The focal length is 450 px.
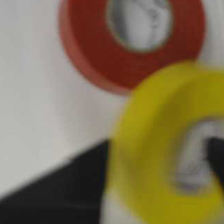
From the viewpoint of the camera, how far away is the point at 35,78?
227 mm

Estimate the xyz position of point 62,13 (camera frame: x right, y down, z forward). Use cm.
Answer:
(-2.4, -4.8, 22.4)

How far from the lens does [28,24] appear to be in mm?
230

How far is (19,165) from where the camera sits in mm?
219

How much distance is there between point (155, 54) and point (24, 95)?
6.9 cm

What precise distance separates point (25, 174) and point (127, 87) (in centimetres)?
6.6

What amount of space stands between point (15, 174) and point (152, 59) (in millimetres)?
89

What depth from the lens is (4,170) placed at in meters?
0.216

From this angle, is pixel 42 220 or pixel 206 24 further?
pixel 206 24

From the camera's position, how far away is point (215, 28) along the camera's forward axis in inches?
10.45

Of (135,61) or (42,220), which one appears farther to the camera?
(135,61)

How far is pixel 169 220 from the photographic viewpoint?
20.2cm

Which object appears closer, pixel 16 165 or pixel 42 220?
pixel 42 220

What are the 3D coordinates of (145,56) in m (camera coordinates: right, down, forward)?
(0.017, -0.028, 0.229)

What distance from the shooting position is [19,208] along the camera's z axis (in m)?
0.088

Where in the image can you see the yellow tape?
(142, 168)

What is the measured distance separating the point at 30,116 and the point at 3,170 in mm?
30

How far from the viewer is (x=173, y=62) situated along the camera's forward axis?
23.3 cm
